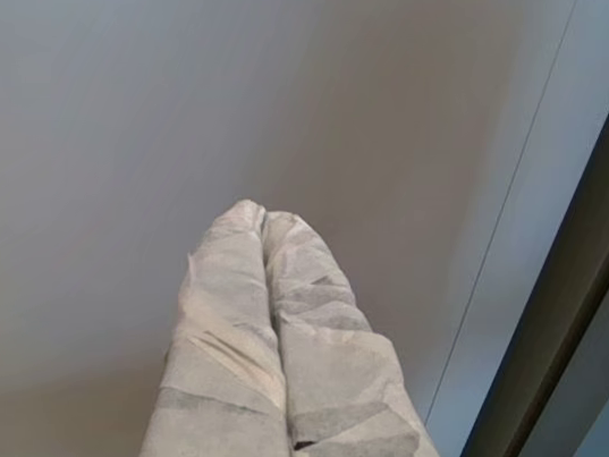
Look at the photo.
Input: i need the depth for pixel 238,19
Output: ~37.7 centimetres.
Input: Would you say pixel 532,199 or pixel 25,118 is farther from the camera?
Output: Pixel 532,199.
Input: I need to know: is pixel 143,345 over 87 centimetres from the camera? True or false?
Output: False.
Input: what depth is pixel 277,27 at
Output: ~39.0 centimetres.
Input: Is it pixel 170,94 or pixel 94,312 that's farther from the camera?
Output: Pixel 94,312.
Input: Pixel 532,199 from pixel 238,19, distance?
Output: ~30.2 centimetres.
